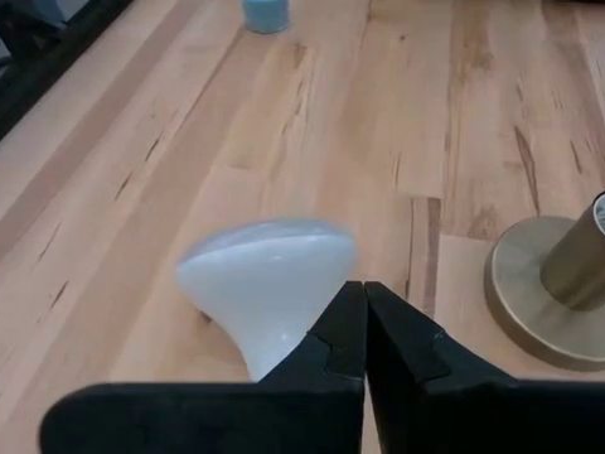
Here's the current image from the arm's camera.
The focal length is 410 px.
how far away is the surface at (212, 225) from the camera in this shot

In camera coordinates, the surface at (212, 225) has a depth of 29.4 cm.

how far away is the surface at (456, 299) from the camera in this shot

In camera coordinates, the surface at (456, 299) has a depth of 25.0 cm.

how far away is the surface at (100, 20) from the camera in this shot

In camera coordinates, the surface at (100, 20) has a depth of 44.4 cm.

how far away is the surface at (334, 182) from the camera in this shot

In camera coordinates, the surface at (334, 182) has a depth of 31.0 cm.

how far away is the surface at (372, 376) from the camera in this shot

In camera coordinates, the surface at (372, 376) has a depth of 8.6 cm.

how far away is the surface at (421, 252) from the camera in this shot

In camera coordinates, the surface at (421, 252) has a depth of 27.0 cm.

